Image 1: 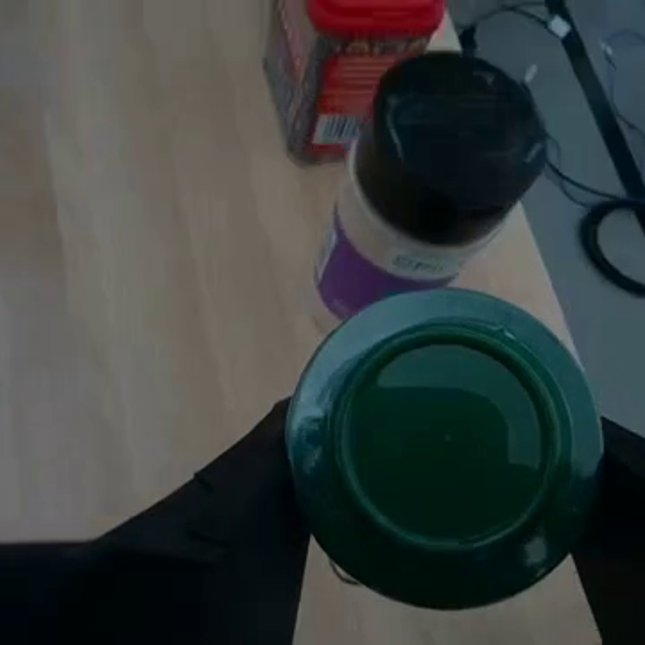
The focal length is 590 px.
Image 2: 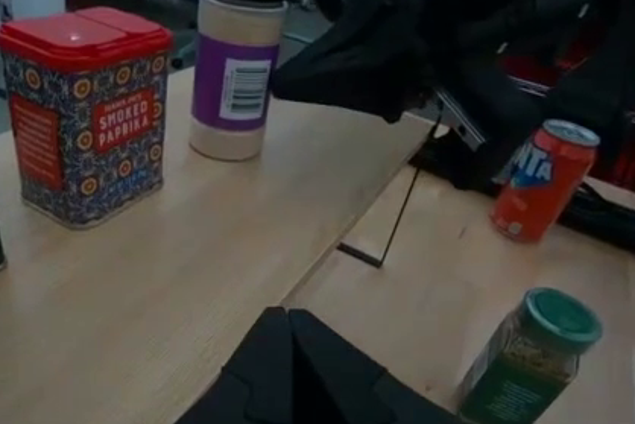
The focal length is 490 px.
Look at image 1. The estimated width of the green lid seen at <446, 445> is 0.043 metres.
